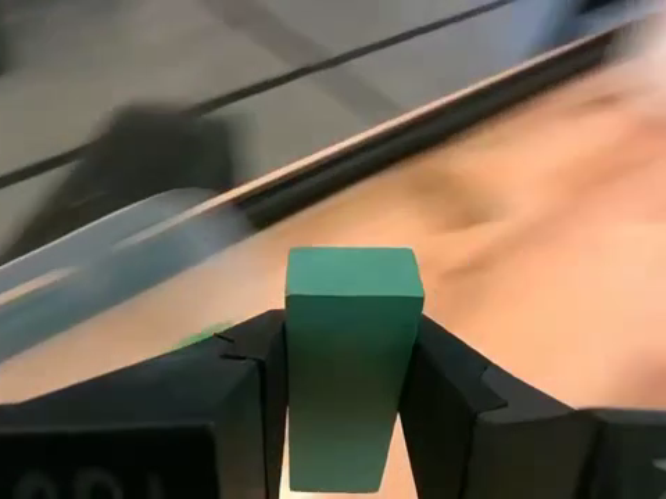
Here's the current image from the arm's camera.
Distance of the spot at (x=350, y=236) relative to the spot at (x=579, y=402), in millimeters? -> 161
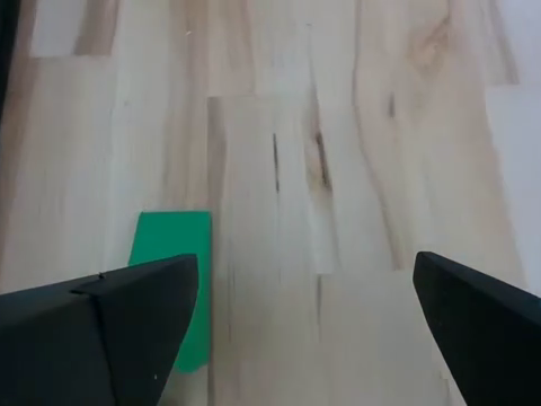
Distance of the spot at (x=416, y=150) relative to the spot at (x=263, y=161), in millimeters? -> 66
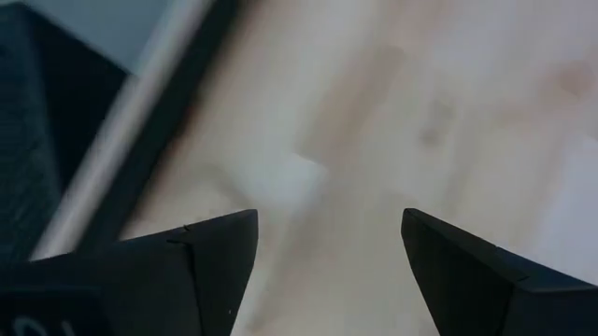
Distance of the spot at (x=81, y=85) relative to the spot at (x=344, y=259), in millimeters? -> 203
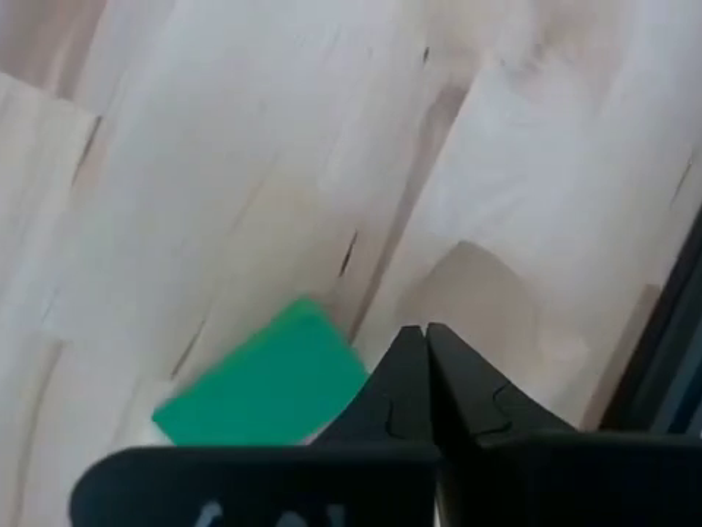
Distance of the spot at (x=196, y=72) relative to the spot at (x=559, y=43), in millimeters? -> 110
